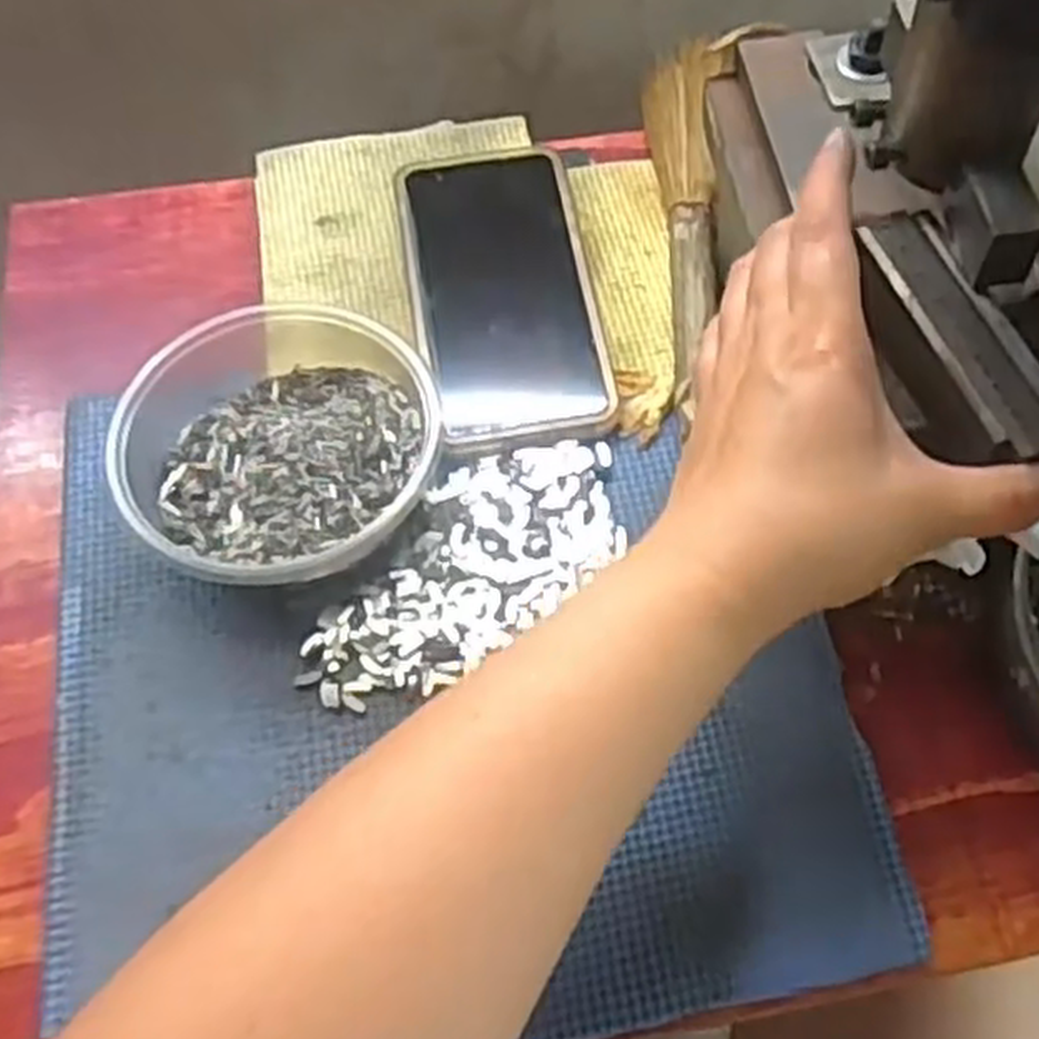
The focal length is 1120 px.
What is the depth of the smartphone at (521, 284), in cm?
48.1
